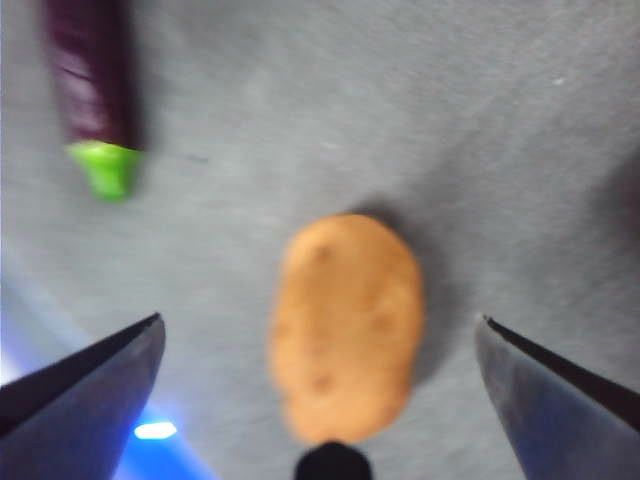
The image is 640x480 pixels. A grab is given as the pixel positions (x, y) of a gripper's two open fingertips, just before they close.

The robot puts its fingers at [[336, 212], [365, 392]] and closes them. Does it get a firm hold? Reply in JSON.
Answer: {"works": false, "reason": "finger_hits_object"}

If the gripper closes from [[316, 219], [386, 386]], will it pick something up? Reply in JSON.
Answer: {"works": false, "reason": "finger_hits_object"}

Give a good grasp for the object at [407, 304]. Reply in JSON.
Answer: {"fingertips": [[259, 310], [439, 338]]}

